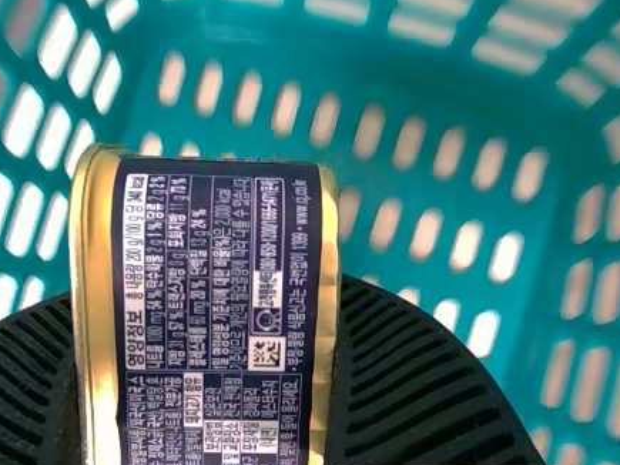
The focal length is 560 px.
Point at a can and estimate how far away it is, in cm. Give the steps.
Location: (210, 268)
Edges: (78, 367), (332, 359)
Size in the image = sqrt((332 - 78)^2 + (367 - 359)^2) = 254 px
True size ≈ 4.7 cm
Distance from the camera = focal length * true size / size in the image = 560 * 4.7 / 254 = 10.4 cm
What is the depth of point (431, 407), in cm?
8.9
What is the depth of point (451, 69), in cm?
22.4
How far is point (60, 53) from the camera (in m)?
0.20
